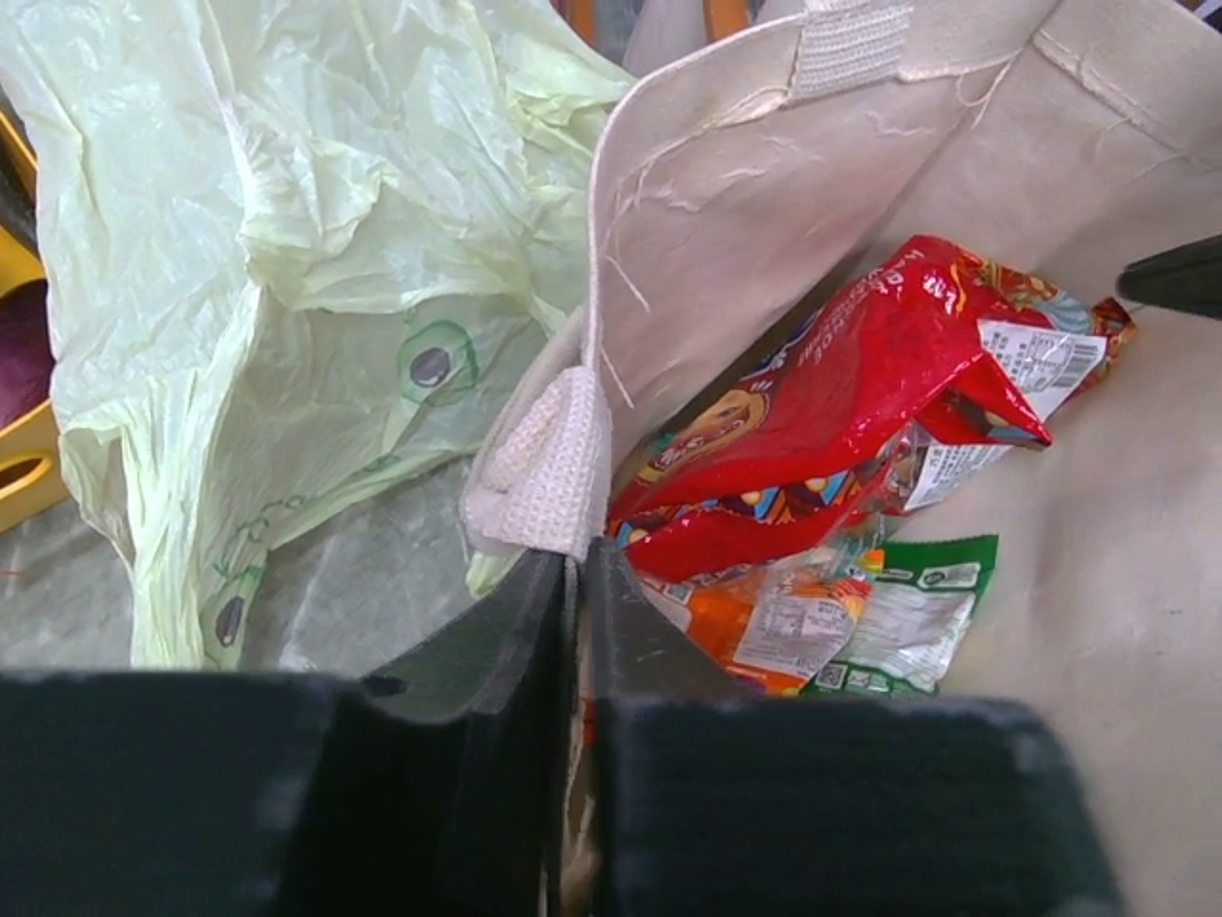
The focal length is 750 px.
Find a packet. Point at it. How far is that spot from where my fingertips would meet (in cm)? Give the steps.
Where the fingertips would meet: pixel (578, 552), depth: about 14.9 cm
Packet: pixel (930, 583), depth: about 36.2 cm
Forward = object depth - fingertip depth = 36.2 - 14.9 = 21.3 cm
Right of the fingertips: about 16.3 cm
Down from the fingertips: about 4.1 cm
Straight-line distance = sqrt(forward^2 + right^2 + down^2) = sqrt(21.3^2 + 16.3^2 + 4.1^2) = 27.1 cm
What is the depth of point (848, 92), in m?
0.23
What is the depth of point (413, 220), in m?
0.30
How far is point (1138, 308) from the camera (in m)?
0.32
